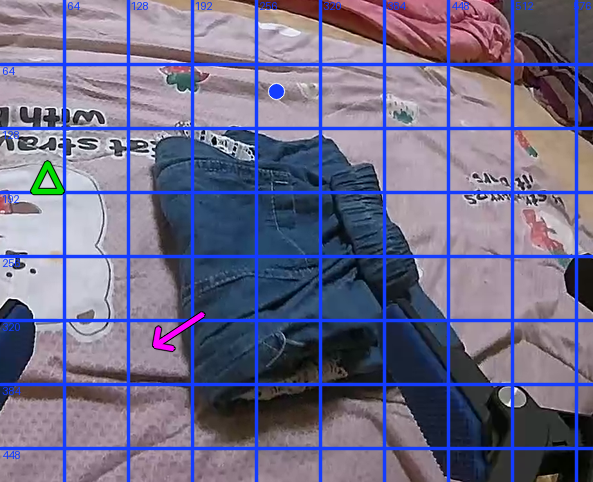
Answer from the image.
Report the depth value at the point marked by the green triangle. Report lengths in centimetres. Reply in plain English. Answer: The photo places the point marked by the green triangle at a depth of 26 cm.
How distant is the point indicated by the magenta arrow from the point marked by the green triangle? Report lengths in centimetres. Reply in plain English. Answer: From the point marked by the green triangle to the point indicated by the magenta arrow it is 15 cm.
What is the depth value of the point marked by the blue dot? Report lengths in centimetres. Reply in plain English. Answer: The distance from the camera to the point marked by the blue dot is 46 cm.
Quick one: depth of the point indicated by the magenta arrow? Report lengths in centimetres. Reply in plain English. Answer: The camera sees the point indicated by the magenta arrow at a depth of 21 cm.
